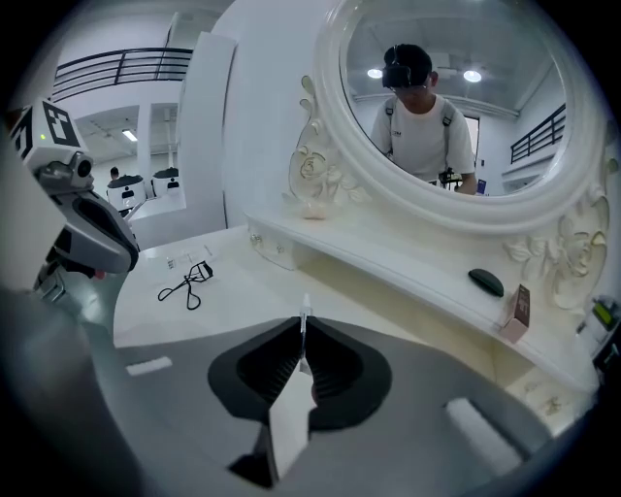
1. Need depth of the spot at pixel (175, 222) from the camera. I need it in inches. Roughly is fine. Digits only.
28
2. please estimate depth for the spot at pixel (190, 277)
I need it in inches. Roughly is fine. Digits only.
9
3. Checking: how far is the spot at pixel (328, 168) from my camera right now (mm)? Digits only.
278
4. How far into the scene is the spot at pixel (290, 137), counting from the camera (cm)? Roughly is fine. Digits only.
37
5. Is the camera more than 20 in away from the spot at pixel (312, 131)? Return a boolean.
false
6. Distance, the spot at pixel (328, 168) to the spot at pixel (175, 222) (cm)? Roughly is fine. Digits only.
94
